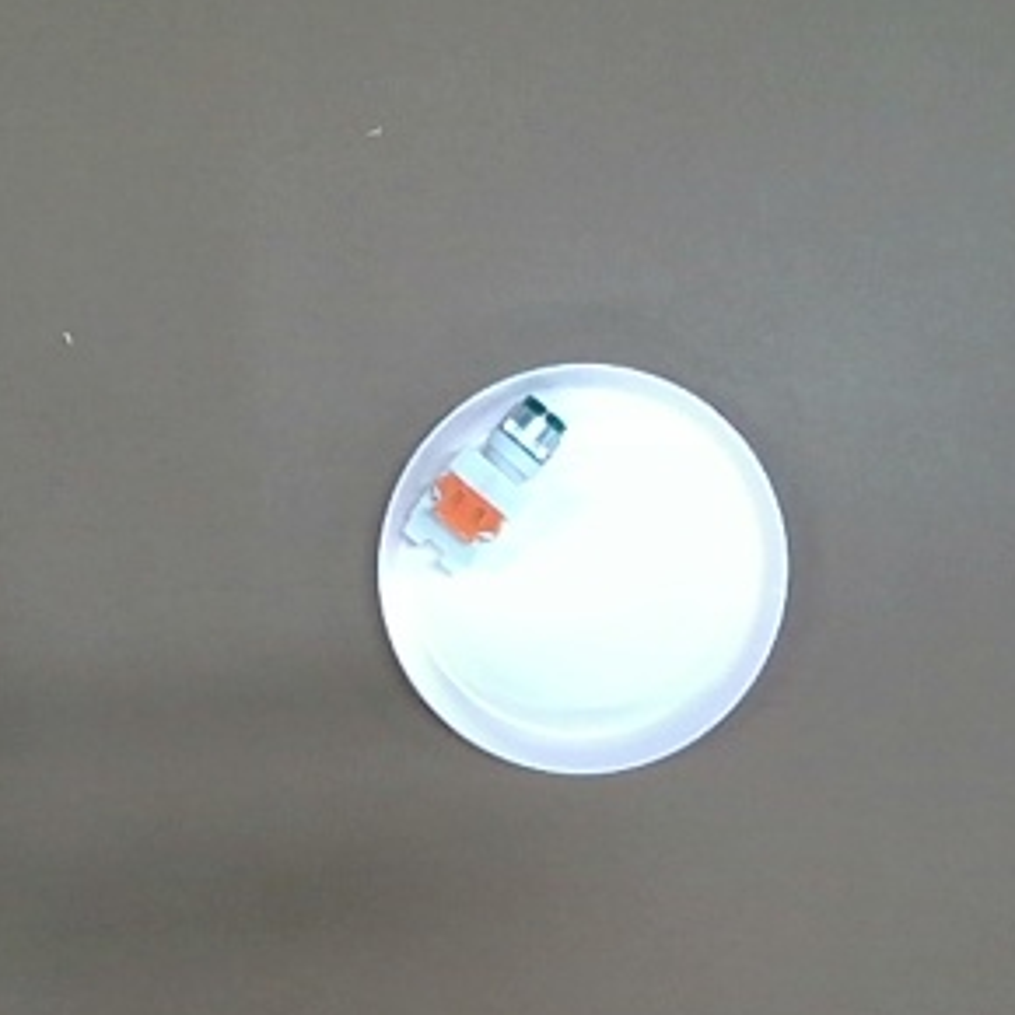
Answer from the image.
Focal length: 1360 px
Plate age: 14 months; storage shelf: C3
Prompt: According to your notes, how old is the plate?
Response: 14 months

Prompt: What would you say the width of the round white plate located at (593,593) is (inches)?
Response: 7.3 inches

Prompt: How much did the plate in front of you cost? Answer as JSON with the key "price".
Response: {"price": "can't tell from the photo"}

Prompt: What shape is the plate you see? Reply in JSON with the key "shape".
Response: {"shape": "round"}

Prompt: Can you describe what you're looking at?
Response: A white plate sits on a grey-brown surface, holding a small light grey and orange plastic-looking part near its rim.

